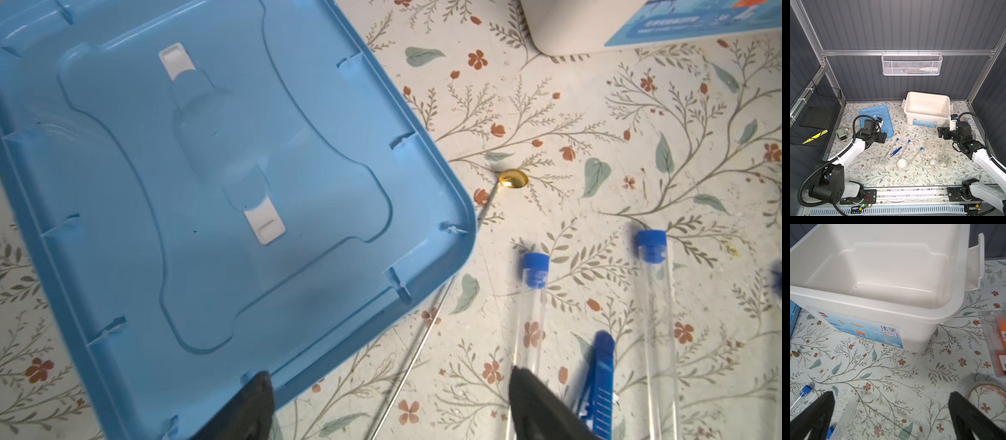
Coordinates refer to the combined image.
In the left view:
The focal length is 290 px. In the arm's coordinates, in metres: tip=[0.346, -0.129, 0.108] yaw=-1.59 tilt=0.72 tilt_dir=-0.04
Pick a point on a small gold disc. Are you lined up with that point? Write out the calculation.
Small gold disc: pixel (514, 179)
Going straight down, the gripper lands at: (386, 346)
Error right in the image ≈ 0.092 m
Error up in the image ≈ 0.105 m
Image right, in the arm's axes = (cos(yaw), sin(yaw)) = (cos(-1.59), sin(-1.59)) = (-0.019, -1.000)
Image up, in the arm's axes = (-sin(yaw), cos(yaw)) = (1.000, -0.019)
Move = error right · image right + error up · image up = 0.092 · (-0.019, -1.000) + 0.105 · (1.000, -0.019) = (0.103, -0.094) m
Goal = tip + move = (0.346, -0.129) + (0.103, -0.094) = (0.449, -0.223) m
Distance to move = √(0.103² + (-0.094)²) = 0.139 m
Lined up (within 0.02 m)? 0.139 ≥ 0.02, so no
